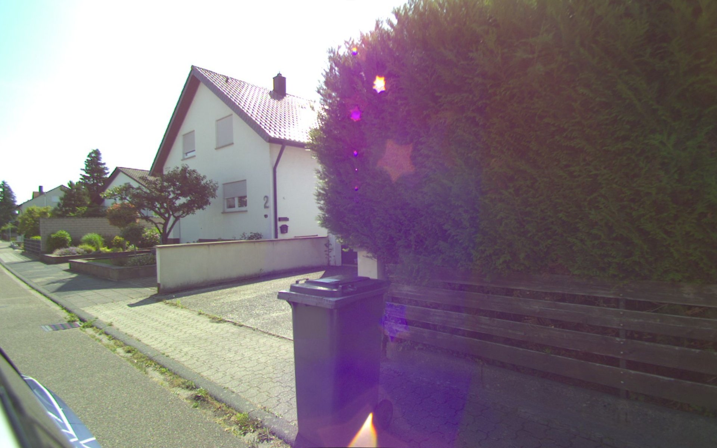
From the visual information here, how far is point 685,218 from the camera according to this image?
2337 mm

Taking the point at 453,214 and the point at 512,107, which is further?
the point at 453,214

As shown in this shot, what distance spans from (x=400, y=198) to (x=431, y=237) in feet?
1.63

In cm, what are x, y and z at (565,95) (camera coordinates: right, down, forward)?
(147, -86, 257)

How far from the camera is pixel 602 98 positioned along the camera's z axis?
2.47 meters

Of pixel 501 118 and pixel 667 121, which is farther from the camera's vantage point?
pixel 501 118

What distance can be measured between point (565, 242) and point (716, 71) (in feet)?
4.11

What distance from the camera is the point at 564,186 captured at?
273 centimetres

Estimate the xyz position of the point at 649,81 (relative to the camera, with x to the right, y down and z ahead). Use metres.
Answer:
(1.82, -0.85, 2.29)

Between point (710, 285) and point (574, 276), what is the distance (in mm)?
735

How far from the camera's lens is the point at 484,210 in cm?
308

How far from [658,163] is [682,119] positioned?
0.90 ft

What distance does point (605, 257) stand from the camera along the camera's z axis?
2.59m

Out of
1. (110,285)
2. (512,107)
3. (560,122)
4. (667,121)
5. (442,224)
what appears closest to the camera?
(667,121)

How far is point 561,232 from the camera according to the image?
2.78 meters

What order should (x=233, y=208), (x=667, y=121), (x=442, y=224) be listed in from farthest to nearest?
(x=233, y=208)
(x=442, y=224)
(x=667, y=121)

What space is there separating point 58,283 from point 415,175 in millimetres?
11811

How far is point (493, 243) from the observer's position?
121 inches

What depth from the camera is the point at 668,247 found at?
2359 mm

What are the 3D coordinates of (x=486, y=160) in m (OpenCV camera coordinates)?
(1.10, -0.50, 3.08)

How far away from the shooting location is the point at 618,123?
2.47m

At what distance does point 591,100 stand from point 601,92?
0.24 feet

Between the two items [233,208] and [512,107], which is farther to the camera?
[233,208]
